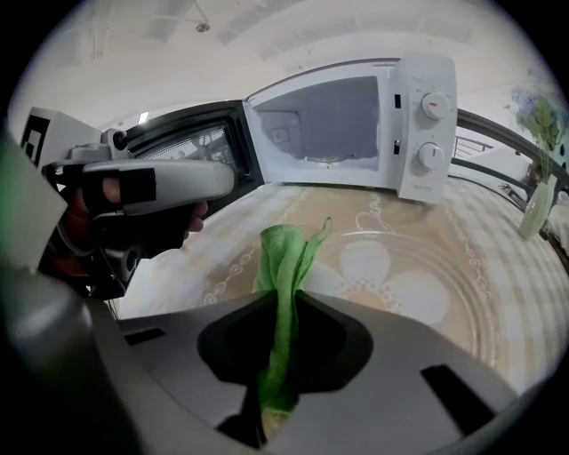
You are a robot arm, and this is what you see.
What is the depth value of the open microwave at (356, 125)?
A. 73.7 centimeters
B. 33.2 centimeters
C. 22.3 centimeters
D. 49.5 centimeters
B
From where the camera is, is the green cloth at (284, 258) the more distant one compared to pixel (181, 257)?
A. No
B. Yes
A
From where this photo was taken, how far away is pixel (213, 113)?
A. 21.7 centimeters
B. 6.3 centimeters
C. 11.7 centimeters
A
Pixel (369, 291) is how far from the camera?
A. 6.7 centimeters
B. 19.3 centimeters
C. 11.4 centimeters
C
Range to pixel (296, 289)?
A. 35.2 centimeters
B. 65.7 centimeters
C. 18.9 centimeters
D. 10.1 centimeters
D
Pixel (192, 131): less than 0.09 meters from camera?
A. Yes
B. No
B
